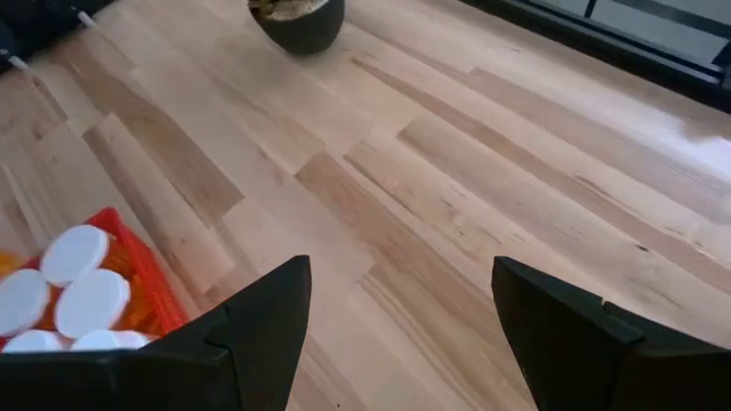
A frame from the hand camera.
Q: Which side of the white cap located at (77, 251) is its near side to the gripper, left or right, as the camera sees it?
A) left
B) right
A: B
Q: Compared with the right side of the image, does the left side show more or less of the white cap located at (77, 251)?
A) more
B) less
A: A
